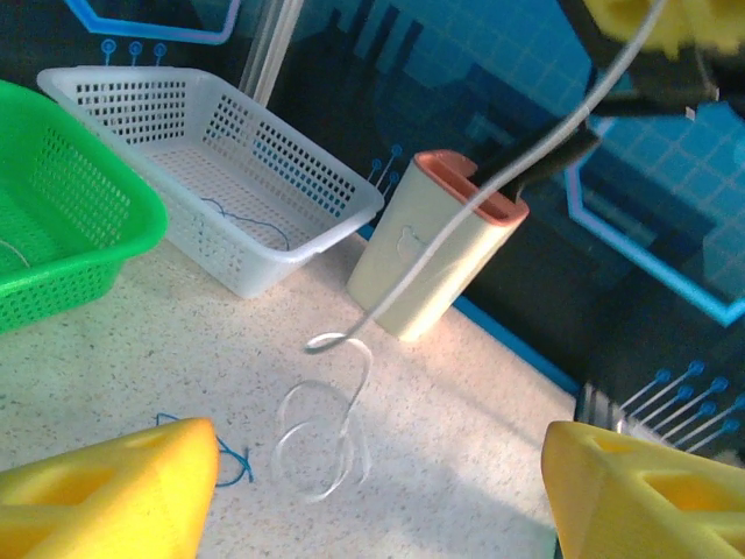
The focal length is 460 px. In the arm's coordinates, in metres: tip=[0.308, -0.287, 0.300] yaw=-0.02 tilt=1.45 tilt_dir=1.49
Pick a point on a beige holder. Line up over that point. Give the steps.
Beige holder: at (435, 189)
Going straight down, the gripper lands: below the image
Gap right in the image ≈ 0.104 m
Gap up in the image ≈ 0.399 m
Image right, in the arm's axes = (cos(yaw), sin(yaw)) = (cos(-0.02), sin(-0.02)) = (1.000, -0.020)
Image up, in the arm's axes = (-sin(yaw), cos(yaw)) = (0.020, 1.000)
Move = gap right * image right + gap up * image up = 0.104 * (1.000, -0.020) + 0.399 * (0.020, 1.000) = (0.112, 0.397) m
Target = tip + move = (0.308, -0.287) + (0.112, 0.397) = (0.420, 0.110) m
Length of the move = sqrt(0.112^2 + 0.397^2) = 0.412 m
Lined up before moving (within 0.02 m)? 0.412 >= 0.02, so no
